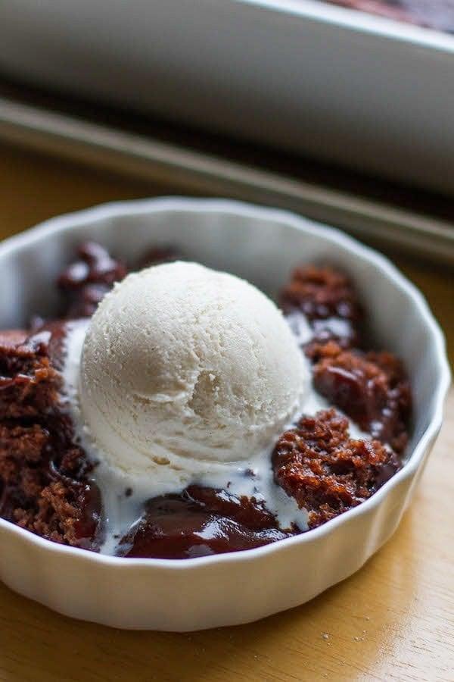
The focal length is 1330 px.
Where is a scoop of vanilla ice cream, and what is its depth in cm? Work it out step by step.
Position in the image: (187, 371)
Endpoints: (82, 396), (298, 348)
Size in pixels = sqrt((298 - 82)**2 + (396 - 348)**2) = 221 px
True size ~ 5.2 cm
Distance from the camera = focal length * true size / size in pixels = 1330 * 5.2 / 221 = 31.3 cm
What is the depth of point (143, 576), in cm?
28.4
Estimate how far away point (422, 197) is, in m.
0.408
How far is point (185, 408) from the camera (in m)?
0.307
